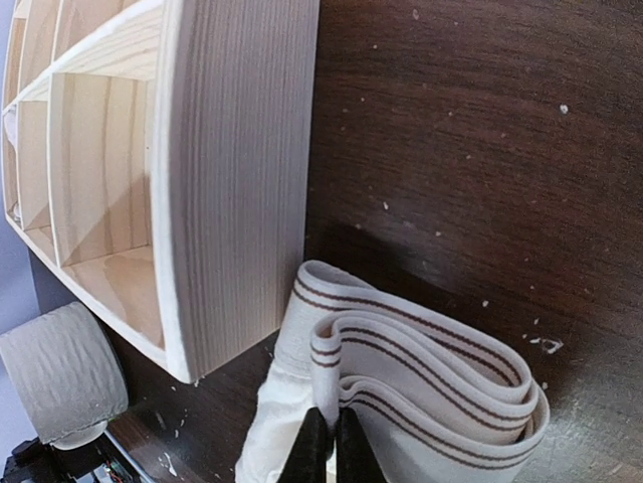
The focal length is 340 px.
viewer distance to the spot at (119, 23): 62 mm
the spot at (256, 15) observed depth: 68 mm
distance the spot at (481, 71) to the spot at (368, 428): 97 mm
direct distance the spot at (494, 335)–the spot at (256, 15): 101 mm
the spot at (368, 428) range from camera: 83 mm
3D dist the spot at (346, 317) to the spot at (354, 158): 43 mm
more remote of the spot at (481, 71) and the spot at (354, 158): The spot at (354, 158)
